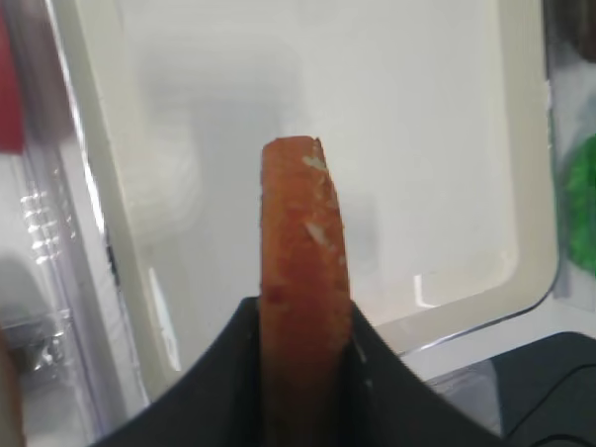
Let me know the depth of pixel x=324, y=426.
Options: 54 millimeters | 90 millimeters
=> 90 millimeters
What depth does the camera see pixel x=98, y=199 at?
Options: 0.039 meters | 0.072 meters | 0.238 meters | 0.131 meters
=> 0.238 meters
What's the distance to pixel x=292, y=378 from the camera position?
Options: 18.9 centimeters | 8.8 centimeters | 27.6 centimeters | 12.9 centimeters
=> 8.8 centimeters
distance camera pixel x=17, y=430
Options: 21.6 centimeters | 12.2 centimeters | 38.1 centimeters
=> 21.6 centimeters
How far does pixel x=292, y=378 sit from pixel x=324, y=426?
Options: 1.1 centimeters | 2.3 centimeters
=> 1.1 centimeters
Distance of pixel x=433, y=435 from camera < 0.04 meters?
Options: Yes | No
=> No
